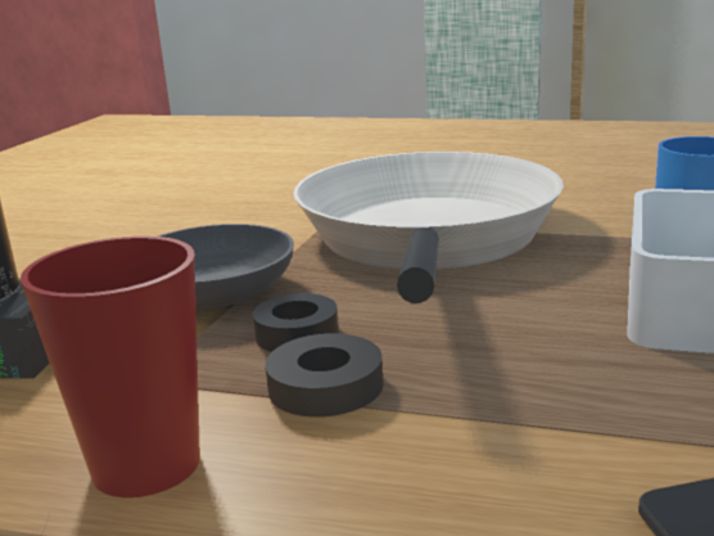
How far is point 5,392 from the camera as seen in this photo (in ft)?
1.775

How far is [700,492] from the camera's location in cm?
38.3

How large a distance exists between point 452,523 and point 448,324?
21.4 centimetres

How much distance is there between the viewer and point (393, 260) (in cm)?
68.6

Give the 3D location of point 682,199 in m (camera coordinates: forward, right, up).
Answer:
(0.639, 0.251, 0.053)

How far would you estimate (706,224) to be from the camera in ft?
2.099

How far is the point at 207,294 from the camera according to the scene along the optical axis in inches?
23.73

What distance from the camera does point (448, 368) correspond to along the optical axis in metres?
0.529

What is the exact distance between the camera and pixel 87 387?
399 millimetres

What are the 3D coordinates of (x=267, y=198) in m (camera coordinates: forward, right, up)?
(0.909, -0.094, 0.074)

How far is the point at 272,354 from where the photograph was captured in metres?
0.521

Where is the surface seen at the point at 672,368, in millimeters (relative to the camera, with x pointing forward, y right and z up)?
(509, 194, -62)

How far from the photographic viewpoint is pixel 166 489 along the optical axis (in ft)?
1.416
